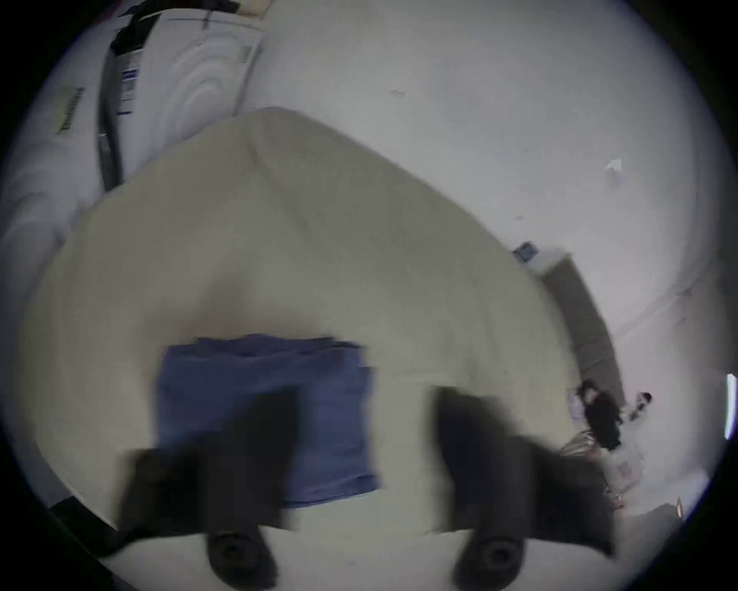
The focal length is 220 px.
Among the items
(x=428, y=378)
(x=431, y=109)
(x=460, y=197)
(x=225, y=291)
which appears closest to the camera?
(x=225, y=291)

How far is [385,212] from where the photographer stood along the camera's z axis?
50.4cm

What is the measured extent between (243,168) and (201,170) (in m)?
0.084

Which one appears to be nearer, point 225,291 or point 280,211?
point 225,291

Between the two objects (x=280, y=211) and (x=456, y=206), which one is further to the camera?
(x=456, y=206)

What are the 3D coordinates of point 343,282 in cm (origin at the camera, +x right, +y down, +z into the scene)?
(-3.9, -2.1, 32.1)

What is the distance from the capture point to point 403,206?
1.907 ft

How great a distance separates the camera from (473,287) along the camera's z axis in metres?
0.560

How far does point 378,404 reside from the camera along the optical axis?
0.252 metres

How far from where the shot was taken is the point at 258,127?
433mm

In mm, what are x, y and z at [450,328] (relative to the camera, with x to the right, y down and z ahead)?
(160, 62, 410)

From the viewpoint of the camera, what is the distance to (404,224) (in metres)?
0.523

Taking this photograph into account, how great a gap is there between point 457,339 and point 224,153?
0.614 meters

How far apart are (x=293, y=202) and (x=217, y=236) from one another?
0.156 m

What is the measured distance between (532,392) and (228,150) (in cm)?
101.0

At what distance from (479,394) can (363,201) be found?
1.591 ft

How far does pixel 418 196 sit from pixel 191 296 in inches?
29.25

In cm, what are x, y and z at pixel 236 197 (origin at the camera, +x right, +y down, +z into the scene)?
(-21.5, -16.0, 28.7)

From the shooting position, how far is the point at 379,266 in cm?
38.5

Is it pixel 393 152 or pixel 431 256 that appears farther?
pixel 393 152

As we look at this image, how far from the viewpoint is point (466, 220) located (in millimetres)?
921

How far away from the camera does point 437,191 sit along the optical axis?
37.09 inches

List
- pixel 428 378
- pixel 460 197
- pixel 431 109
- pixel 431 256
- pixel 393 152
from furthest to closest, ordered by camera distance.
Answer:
1. pixel 460 197
2. pixel 393 152
3. pixel 431 109
4. pixel 431 256
5. pixel 428 378
